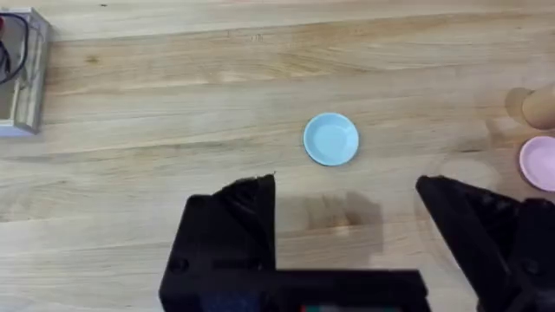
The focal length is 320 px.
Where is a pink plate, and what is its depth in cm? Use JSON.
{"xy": [540, 162], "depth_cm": 45.5}
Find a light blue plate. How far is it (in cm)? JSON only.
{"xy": [330, 138], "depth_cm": 46.4}
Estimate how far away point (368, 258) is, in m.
0.43
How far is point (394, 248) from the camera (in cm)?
43.3
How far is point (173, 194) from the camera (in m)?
0.45
